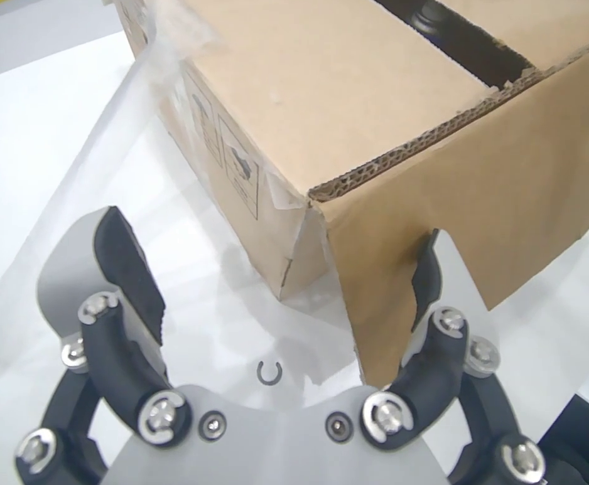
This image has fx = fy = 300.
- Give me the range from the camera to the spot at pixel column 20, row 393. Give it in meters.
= 0.202
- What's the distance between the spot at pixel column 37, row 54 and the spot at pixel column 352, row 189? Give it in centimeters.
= 181.3
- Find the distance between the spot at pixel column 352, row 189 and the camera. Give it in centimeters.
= 9.8
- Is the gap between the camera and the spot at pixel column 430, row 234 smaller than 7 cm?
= Nope
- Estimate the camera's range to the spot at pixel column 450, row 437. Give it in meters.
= 0.223
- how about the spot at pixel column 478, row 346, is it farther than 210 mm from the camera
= Nope
